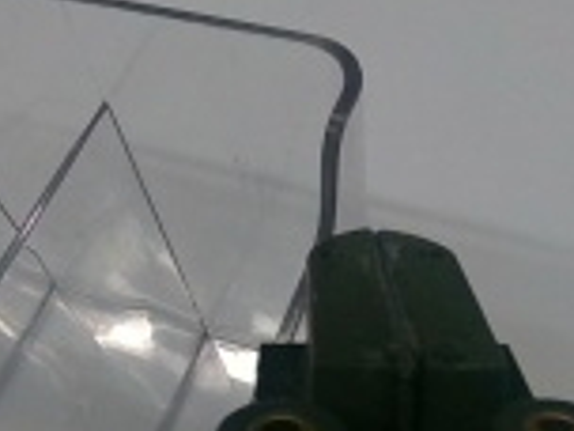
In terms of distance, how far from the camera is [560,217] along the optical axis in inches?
7.81

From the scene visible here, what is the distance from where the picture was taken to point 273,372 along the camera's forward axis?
88mm

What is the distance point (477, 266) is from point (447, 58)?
69 mm

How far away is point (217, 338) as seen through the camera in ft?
0.657

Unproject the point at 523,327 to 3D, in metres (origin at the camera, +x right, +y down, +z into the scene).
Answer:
(0.053, 0.025, 0.183)

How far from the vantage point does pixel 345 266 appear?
3.83 inches

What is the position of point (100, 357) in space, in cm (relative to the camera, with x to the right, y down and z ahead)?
(-4.5, 3.4, 19.8)

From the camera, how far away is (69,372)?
7.74 inches

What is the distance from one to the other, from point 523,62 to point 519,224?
5.4 cm

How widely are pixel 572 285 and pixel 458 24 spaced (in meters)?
0.090

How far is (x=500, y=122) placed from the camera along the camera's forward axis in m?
0.217

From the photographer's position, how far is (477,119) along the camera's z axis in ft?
0.719

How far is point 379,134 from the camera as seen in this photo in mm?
220

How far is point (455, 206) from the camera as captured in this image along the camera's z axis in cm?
20.4

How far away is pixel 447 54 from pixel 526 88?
25 millimetres

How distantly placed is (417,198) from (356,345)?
130mm

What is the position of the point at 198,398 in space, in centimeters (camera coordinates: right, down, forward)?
(-2.1, 4.3, 19.3)
